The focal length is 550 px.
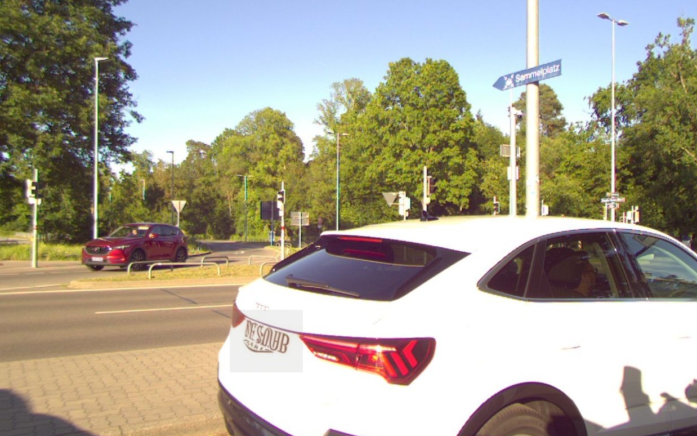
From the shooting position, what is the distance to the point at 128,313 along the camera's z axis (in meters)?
8.58

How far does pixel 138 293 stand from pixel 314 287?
30.5 feet

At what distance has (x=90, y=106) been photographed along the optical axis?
28274 millimetres

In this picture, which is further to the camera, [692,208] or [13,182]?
[692,208]

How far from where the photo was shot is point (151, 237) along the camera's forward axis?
18.6m

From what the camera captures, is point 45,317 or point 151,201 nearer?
point 45,317

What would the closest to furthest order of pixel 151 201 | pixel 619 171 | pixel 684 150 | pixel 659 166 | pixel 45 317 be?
pixel 45 317 < pixel 684 150 < pixel 659 166 < pixel 151 201 < pixel 619 171

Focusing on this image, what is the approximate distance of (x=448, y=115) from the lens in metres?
64.8

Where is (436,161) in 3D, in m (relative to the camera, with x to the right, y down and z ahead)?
(10.74, -6.67, 69.18)

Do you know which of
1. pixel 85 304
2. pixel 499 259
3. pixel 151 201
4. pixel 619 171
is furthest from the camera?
pixel 619 171

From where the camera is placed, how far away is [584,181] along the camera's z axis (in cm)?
6289

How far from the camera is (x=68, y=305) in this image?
9231 mm

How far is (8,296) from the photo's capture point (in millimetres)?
9989

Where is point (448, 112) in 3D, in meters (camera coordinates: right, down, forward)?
(10.86, -11.02, 61.35)

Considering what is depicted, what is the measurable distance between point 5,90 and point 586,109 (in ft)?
211

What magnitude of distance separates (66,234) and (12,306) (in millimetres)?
36824

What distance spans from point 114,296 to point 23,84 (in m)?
22.7

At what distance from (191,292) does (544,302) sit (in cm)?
968

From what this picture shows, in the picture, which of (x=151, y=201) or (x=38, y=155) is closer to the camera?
(x=38, y=155)

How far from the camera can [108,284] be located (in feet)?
40.3

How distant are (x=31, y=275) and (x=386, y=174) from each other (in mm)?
51300

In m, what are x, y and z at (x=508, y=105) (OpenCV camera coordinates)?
(6.39, -4.33, 22.65)

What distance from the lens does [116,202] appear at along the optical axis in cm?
3994
